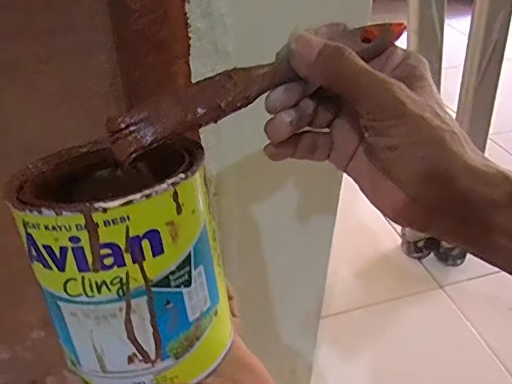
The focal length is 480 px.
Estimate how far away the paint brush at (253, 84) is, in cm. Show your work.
Edges: (110, 145), (406, 23)
Actual size parallel to the image plane ≈ 17.3 cm
Size in pixels = sqrt((406 - 110)^2 + (145 - 23)^2) = 320 px
Distance from the camera = focal length * actual size / size in pixels = 480 * 17.3 / 320 = 25.9 cm
